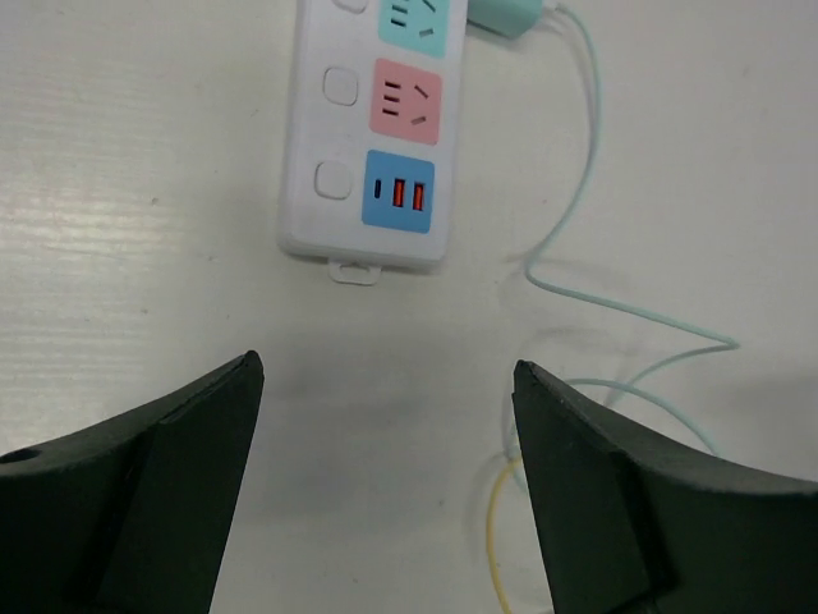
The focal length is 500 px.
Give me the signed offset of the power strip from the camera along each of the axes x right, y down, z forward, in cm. -1.8, -5.4, 22.4
